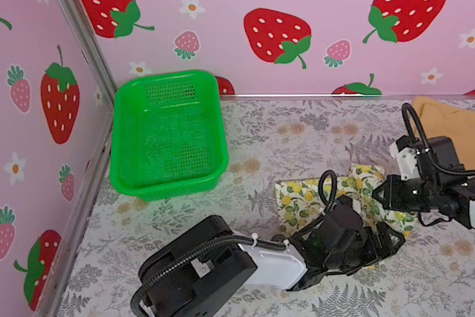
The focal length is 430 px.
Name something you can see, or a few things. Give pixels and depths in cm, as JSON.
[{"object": "green plastic basket", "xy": [168, 140], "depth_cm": 113.8}]
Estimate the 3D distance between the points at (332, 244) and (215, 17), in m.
0.66
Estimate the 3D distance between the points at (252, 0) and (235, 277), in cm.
74.3
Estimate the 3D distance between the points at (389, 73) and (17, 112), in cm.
91.5
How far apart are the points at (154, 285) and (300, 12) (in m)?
0.76
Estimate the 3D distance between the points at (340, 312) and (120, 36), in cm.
86.1
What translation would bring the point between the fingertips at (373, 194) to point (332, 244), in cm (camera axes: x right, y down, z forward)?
-10.2, 6.5, -16.9
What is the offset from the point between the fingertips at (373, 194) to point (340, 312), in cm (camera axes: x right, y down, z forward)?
-7.7, 23.3, -4.7
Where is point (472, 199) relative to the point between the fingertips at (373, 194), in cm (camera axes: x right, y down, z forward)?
9.7, -2.7, -27.4
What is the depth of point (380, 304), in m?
0.87
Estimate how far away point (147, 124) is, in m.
1.18
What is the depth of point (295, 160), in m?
1.10
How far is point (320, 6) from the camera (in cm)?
105.8
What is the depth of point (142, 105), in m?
1.18
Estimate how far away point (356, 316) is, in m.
0.85
